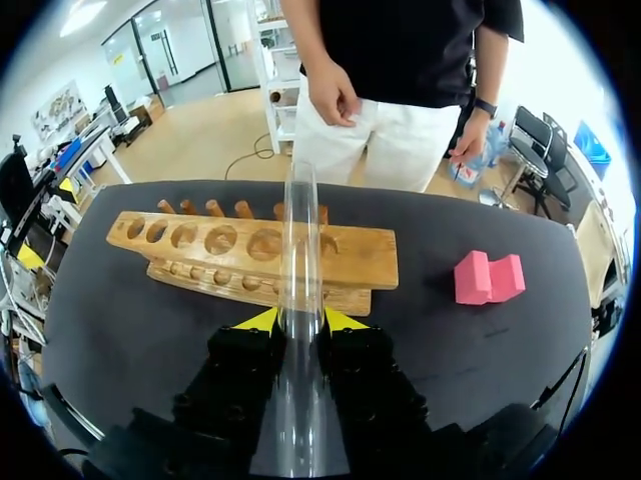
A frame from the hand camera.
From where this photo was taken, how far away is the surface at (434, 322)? The depth is 15.9 centimetres.
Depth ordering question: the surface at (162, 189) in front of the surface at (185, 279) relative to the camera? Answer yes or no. no
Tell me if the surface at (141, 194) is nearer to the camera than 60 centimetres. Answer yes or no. yes
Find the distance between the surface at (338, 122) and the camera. That's 31.6 centimetres.
